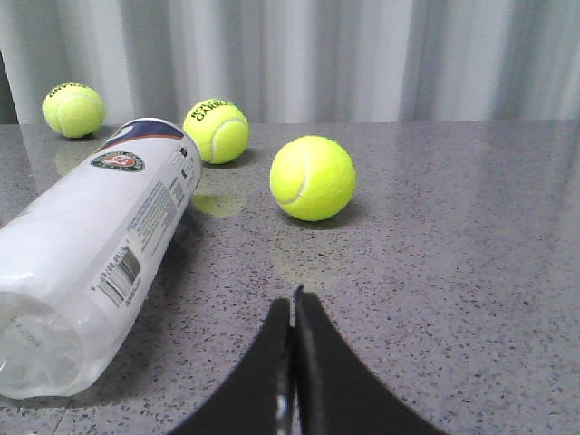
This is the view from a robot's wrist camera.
[INFO] end effector tip to the tennis can near (95, 249) distance: 11.9 cm
